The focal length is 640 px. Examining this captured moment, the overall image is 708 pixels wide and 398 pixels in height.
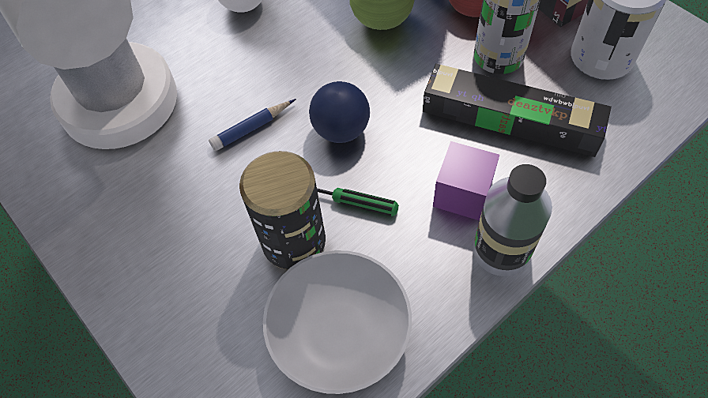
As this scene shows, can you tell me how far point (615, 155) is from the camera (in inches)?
27.18

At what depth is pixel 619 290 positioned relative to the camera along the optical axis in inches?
50.22

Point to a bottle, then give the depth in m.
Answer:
(512, 221), 0.541 m

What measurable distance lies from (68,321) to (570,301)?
101.5 centimetres

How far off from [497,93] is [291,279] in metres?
0.304

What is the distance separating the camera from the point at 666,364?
1199 mm

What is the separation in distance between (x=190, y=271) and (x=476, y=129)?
1.138 ft

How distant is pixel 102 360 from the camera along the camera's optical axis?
1.250 meters

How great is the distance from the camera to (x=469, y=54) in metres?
0.771

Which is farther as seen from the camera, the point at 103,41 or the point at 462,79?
the point at 462,79

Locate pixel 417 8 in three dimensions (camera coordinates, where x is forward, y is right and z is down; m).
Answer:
(0.814, 0.082, -0.245)

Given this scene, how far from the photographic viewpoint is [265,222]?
550mm

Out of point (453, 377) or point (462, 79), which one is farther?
point (453, 377)

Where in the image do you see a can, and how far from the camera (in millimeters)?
(284, 207), 536 millimeters

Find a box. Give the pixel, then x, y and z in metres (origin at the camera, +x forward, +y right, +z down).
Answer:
[517, 110], at (0.683, 0.175, -0.096)

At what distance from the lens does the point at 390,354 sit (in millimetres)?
575

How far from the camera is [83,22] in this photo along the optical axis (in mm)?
585

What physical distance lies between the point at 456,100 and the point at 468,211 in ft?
0.418

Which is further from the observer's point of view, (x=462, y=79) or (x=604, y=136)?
(x=462, y=79)

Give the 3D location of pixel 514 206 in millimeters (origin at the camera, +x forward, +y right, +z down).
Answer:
(535, 135, 6)

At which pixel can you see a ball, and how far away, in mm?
(339, 111), 661 mm
